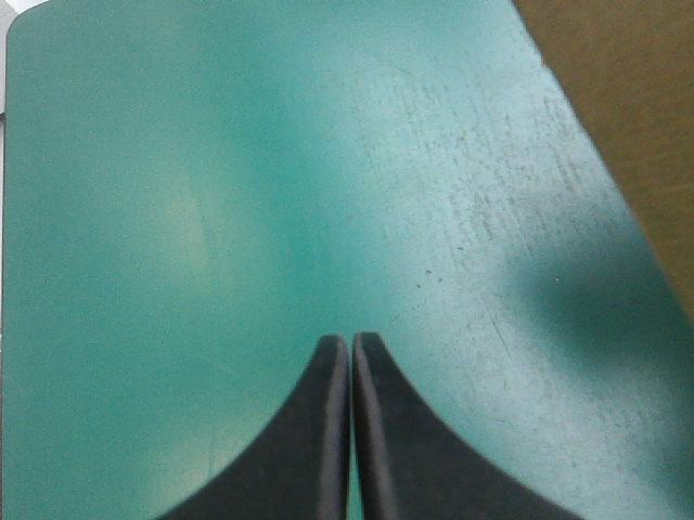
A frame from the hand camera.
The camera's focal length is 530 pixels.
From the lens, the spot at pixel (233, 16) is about 545 mm away.
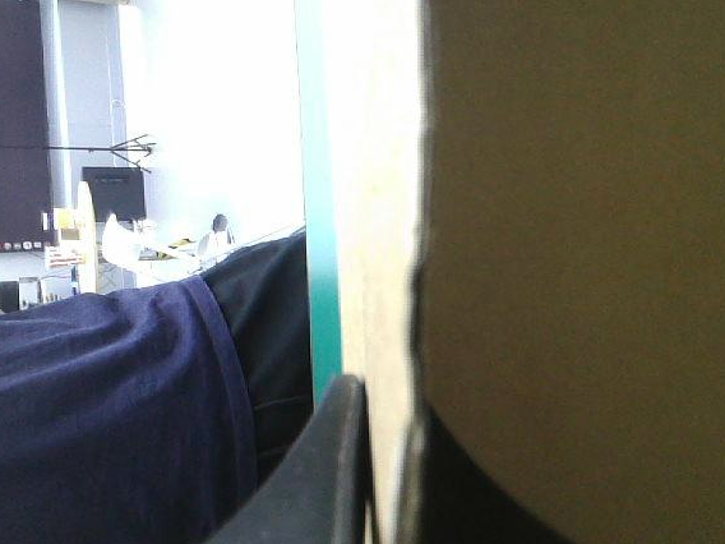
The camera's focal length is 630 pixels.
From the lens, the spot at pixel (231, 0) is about 2486 mm away.
